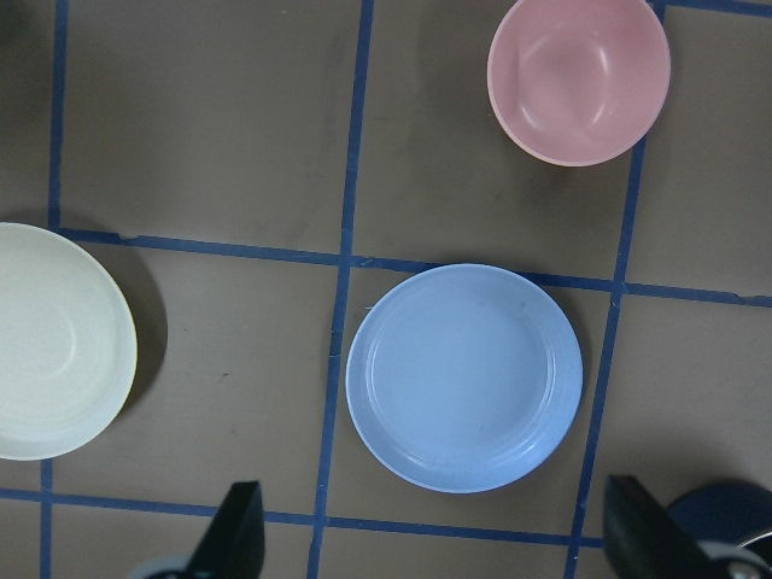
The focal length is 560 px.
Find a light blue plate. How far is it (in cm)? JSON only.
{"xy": [465, 367], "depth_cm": 49.4}
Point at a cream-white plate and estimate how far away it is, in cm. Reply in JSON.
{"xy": [68, 337], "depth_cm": 47.7}
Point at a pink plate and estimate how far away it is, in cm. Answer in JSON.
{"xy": [577, 66], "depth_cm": 45.4}
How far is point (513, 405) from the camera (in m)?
0.500
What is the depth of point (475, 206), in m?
0.478
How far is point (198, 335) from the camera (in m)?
0.487
